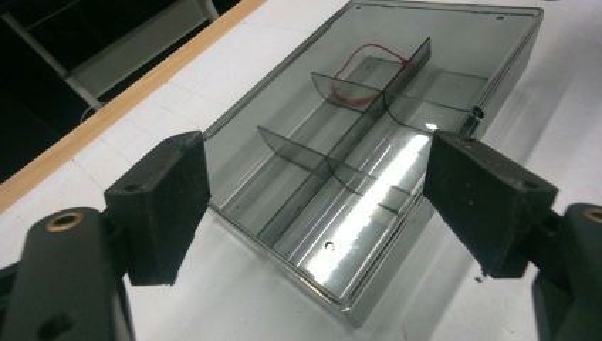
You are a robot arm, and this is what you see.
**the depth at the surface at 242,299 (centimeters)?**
Approximately 16.2 cm.

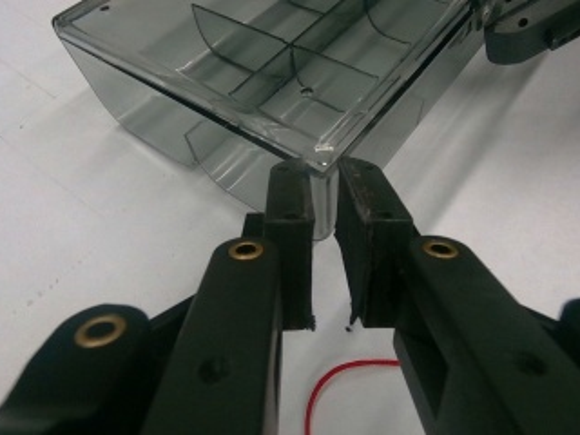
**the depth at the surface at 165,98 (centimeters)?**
Approximately 12.5 cm.

